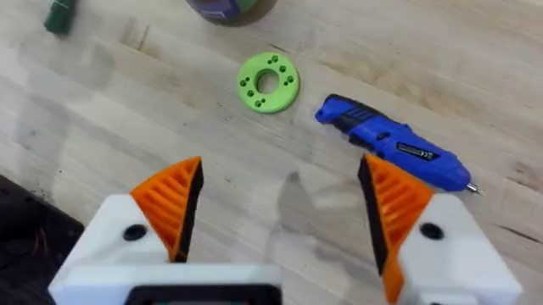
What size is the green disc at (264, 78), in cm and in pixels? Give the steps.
True span ≈ 9.1 cm
Edge pixels: (246, 60), (290, 104)
Span in the image = √((290 − 246)² + (104 − 60)²) = 62 px
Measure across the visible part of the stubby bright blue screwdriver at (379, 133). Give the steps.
True span ≈ 20.1 cm
Edge pixels: (323, 104), (471, 182)
Span in the image = √((471 − 323)² + (182 − 104)²) = 167 px
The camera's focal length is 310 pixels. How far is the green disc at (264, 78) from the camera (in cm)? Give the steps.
Distance from the camera = focal length × true span ÷ span in the image = 310 × 9.1 ÷ 62 = 45.5 cm
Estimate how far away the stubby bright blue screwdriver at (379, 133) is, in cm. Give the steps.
Distance from the camera = focal length × true span ÷ span in the image = 310 × 20.1 ÷ 167 = 37.3 cm
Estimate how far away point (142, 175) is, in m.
0.486
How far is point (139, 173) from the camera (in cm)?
48.7
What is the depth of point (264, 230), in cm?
44.5
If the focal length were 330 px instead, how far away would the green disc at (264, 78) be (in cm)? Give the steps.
Distance from the camera = focal length × true span ÷ span in the image = 330 × 9.1 ÷ 62 = 48.4 cm
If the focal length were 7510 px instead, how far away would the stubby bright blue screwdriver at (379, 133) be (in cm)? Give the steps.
Distance from the camera = focal length × true span ÷ span in the image = 7510 × 20.1 ÷ 167 = 903.9 cm
